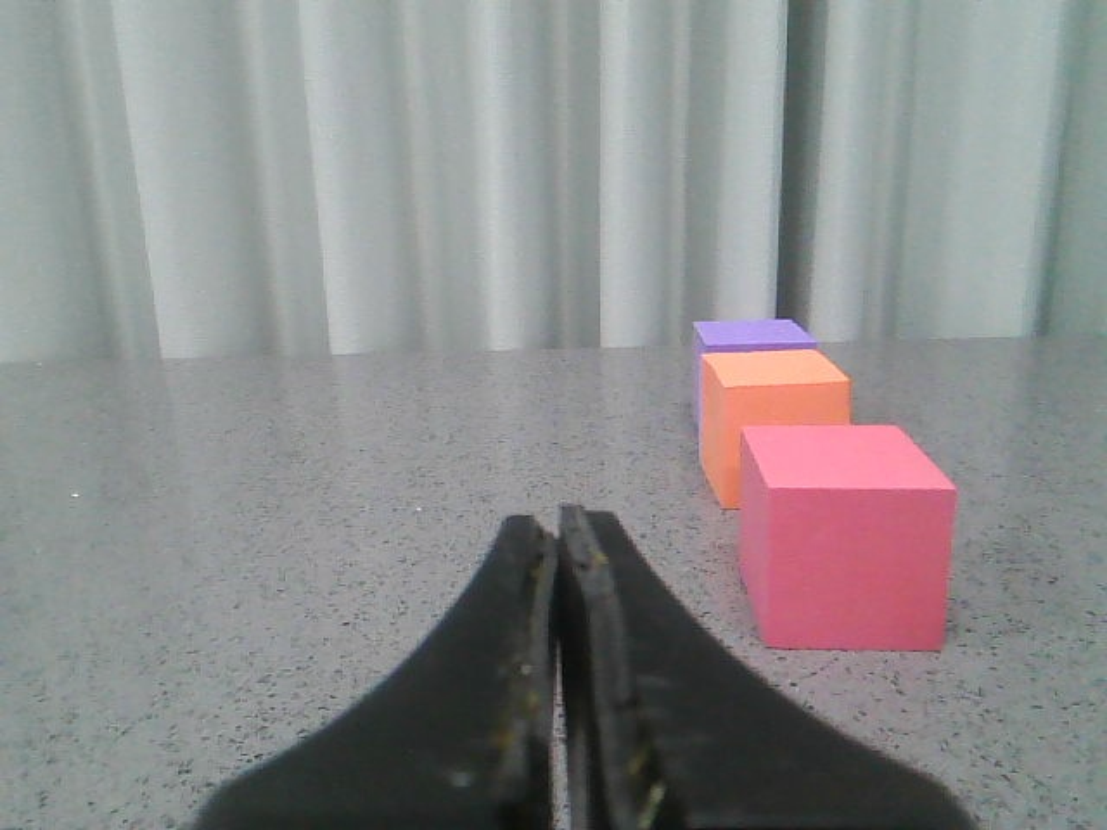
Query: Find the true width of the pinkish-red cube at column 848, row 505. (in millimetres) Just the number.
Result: 74
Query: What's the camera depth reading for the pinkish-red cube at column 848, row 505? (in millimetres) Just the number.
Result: 278
